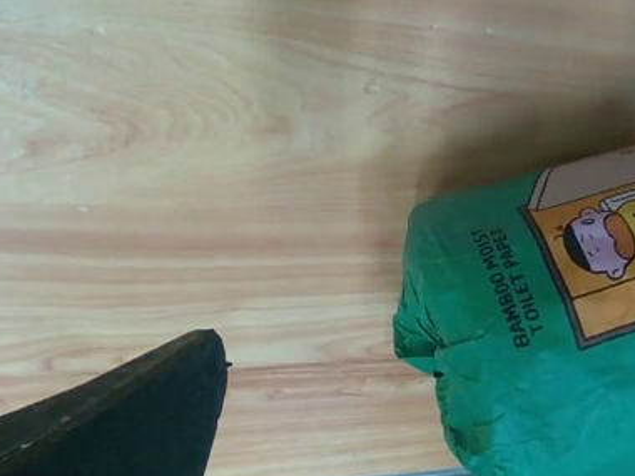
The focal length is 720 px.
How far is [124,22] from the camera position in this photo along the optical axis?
234 mm

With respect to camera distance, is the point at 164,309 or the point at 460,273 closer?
the point at 460,273

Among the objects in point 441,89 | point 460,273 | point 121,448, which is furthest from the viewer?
point 441,89

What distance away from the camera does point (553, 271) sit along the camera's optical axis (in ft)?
0.659

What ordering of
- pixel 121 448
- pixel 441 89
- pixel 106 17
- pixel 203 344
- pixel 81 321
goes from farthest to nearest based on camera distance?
pixel 81 321, pixel 441 89, pixel 106 17, pixel 203 344, pixel 121 448

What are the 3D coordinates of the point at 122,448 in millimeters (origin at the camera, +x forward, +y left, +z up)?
(112, 28, -31)

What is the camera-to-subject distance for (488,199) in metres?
0.230

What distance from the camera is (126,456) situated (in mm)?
113

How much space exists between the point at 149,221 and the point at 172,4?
74 mm

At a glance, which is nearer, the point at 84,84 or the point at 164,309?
the point at 84,84

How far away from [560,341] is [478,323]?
0.94 inches

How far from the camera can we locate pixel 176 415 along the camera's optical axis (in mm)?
131

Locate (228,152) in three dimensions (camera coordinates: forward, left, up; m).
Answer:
(0.257, 0.029, 0.029)

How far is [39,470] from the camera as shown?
0.092m

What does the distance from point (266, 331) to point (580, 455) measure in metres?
0.137

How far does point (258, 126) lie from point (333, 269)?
0.210 ft

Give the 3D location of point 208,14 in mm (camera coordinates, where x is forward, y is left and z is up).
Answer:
(235, 32, 69)

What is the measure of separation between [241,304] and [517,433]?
127 millimetres

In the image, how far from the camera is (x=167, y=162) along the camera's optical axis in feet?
0.841

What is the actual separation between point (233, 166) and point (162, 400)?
14.3cm

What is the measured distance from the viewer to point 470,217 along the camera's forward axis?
0.224m

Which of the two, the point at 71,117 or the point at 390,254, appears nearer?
the point at 71,117

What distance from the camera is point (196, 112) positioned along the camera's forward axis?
0.819ft
